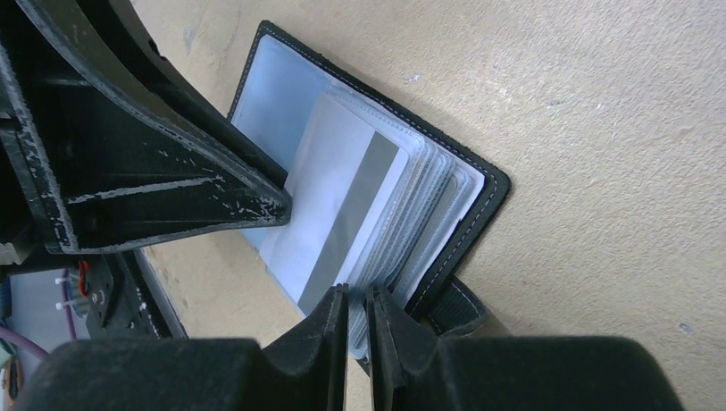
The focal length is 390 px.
### Is the separation between point (158, 69) and the camera under 6 cm? True or false?
false

### Give me the range from the camera to point (384, 94). (Unit: centimeters) Use a full sentence.
Point (384, 94) appears at a camera distance of 16.1 cm.

### Can you tell me whether point (199, 146) or point (41, 306) is closer to the camera? Use a full sentence.
Between point (199, 146) and point (41, 306), the one more in the foreground is point (199, 146).

### Measure how far point (158, 69) and point (275, 301) are from each other. (Unit: centimeters) Use a full sentence.
Point (158, 69) and point (275, 301) sit about 12.9 cm from each other.

### Which is closer to the camera if you compare point (550, 24) and point (275, 301)? Use a full sentence.
The nearer to the camera, of point (550, 24) and point (275, 301), is point (550, 24).

### Could you estimate how far point (59, 363) is from the camera? (Unit: centimeters) Use a full sentence.
Point (59, 363) lies at roughly 3.4 cm from the camera.

### What is the direct line distance between point (59, 363) and point (550, 24)? (Unit: centimeters) Use a full sentence.
The estimated distance from point (550, 24) to point (59, 363) is 14.0 cm.

